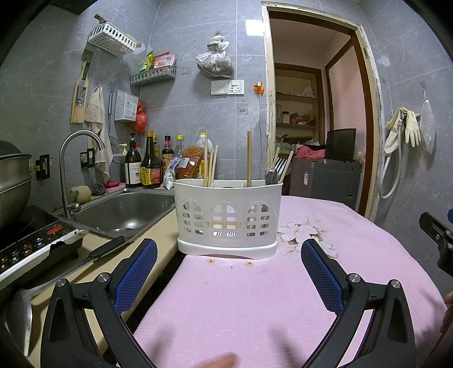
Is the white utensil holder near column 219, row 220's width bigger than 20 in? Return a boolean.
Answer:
False
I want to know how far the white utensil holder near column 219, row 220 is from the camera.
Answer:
0.273 m
